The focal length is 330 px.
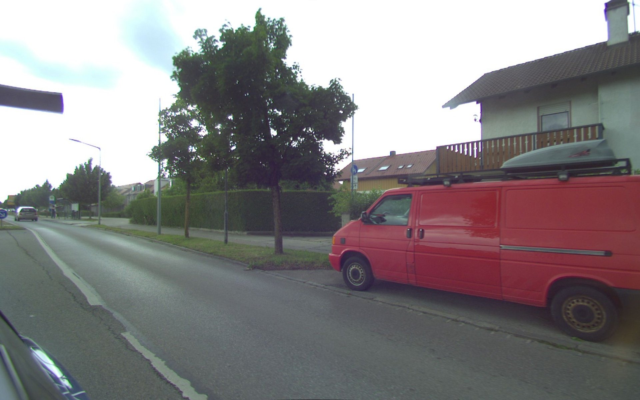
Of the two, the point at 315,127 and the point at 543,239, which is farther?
the point at 315,127

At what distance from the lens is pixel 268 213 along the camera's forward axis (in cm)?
1675

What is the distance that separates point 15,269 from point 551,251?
10.6m

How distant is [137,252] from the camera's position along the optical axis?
36.9ft

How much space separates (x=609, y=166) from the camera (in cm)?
390

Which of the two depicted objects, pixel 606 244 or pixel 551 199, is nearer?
pixel 606 244

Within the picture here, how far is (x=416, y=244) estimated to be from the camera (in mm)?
5194

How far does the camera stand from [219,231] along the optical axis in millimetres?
18574

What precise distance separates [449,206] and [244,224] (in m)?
13.2

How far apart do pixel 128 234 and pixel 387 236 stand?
17.4 meters

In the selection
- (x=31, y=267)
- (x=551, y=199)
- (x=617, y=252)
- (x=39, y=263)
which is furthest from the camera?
(x=39, y=263)

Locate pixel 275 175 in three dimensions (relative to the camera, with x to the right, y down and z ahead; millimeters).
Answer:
(-1101, -643, 9355)

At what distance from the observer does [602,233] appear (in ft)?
12.2

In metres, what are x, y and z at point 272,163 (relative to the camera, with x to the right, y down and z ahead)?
(-1.21, -0.96, 9.38)

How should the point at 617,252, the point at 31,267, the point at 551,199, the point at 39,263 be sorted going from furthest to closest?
the point at 39,263 > the point at 31,267 > the point at 551,199 > the point at 617,252

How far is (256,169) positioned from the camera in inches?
362

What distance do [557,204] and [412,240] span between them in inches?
76.5

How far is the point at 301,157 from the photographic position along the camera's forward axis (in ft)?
29.3

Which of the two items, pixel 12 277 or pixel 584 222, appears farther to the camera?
pixel 12 277

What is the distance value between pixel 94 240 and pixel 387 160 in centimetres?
3166

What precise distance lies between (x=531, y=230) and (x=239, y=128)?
7579mm

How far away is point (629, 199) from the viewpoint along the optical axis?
143 inches

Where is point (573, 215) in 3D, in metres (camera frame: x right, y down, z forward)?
(3.04, 0.19, 3.91)
